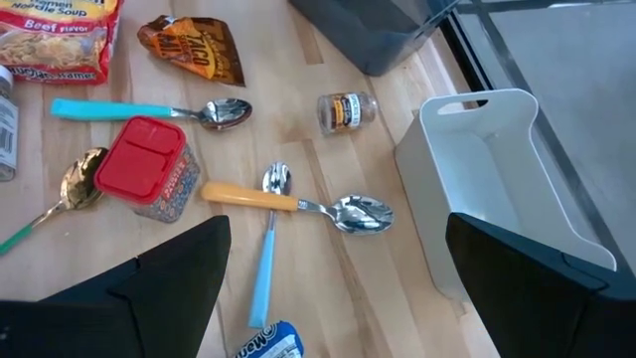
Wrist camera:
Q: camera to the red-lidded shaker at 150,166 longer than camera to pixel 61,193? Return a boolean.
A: False
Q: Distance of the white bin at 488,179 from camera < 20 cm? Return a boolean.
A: False
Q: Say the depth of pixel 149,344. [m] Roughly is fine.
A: 0.06 m.
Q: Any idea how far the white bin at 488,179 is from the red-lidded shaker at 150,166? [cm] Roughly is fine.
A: 35 cm.
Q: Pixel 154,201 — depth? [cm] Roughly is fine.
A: 24 cm.
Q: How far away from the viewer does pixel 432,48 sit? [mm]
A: 440 mm.
